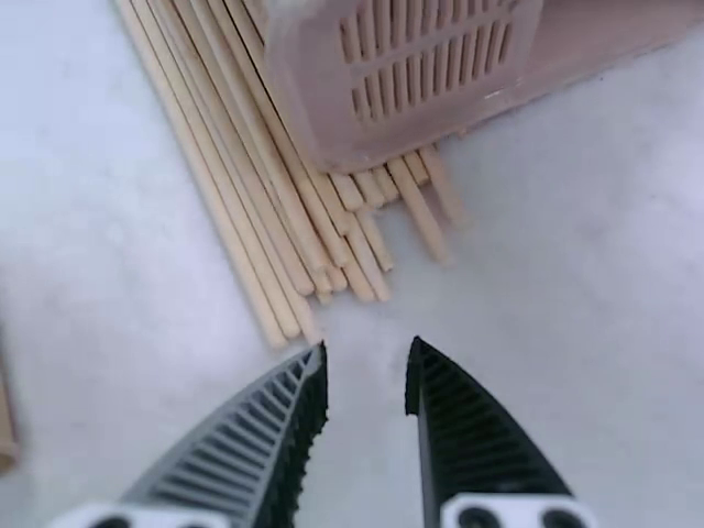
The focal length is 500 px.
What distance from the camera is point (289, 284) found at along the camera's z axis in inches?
5.92

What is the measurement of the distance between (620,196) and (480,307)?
50 mm

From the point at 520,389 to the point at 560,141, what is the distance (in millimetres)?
73

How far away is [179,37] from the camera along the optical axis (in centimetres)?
18.1

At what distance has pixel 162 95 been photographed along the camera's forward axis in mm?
177

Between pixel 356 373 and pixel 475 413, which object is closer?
pixel 475 413

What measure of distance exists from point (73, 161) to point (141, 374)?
0.279 ft

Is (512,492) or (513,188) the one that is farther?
(513,188)

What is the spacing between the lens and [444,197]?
0.488ft

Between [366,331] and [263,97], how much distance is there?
0.086 metres

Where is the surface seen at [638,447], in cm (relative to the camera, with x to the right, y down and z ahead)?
(7.2, 4.6, 12.5)

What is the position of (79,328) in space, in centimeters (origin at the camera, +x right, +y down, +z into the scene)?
(-9.2, 2.1, 16.7)

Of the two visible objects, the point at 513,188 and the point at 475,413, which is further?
the point at 513,188

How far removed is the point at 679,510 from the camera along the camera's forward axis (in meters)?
0.120

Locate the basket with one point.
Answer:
(407, 67)

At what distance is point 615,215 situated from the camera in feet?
0.452

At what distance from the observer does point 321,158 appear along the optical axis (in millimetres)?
153

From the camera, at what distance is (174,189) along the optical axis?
171 mm
